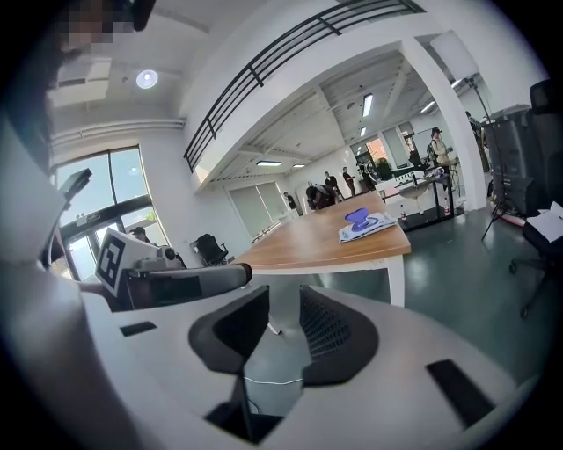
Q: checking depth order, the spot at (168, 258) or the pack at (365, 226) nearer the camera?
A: the spot at (168, 258)
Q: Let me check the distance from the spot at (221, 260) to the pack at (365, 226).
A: approx. 11.2 ft
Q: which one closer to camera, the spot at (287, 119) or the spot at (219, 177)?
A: the spot at (287, 119)
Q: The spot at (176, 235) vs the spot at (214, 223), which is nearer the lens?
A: the spot at (176, 235)
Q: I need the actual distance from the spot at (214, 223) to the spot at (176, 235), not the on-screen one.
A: approx. 3.7 ft
